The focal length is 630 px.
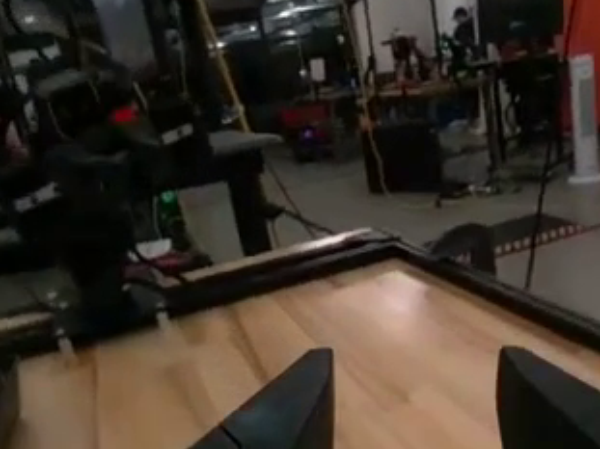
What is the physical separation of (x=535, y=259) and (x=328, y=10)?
3.461 metres

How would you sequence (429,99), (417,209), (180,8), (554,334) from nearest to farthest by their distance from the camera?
(554,334), (180,8), (417,209), (429,99)

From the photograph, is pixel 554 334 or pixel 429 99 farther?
pixel 429 99

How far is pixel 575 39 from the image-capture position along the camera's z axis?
15.581 feet

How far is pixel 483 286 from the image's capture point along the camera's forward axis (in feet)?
2.108

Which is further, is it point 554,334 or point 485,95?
point 485,95

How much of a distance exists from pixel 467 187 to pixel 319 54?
2.010m

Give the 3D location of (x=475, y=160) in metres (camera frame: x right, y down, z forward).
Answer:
(1.435, -0.516, 5.058)

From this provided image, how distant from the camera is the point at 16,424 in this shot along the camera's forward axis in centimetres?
53.9

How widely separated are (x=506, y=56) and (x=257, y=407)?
4881 millimetres

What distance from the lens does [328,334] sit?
625mm

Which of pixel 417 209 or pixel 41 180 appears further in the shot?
pixel 417 209

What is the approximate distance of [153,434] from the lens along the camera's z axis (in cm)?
49.2

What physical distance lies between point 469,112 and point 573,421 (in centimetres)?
540.6

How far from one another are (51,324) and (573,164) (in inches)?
170.26

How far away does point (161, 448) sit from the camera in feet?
1.532

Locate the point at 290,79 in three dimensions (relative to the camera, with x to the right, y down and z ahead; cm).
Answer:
(-7.3, -130.1, 581.4)

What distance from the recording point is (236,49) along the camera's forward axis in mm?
5813

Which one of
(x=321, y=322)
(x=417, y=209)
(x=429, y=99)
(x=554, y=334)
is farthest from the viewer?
(x=429, y=99)

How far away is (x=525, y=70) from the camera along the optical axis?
4712mm

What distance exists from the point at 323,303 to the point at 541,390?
0.631m

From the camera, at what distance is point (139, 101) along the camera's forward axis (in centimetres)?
61.4

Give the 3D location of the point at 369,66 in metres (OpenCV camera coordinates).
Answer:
(0.620, -1.379, 5.575)
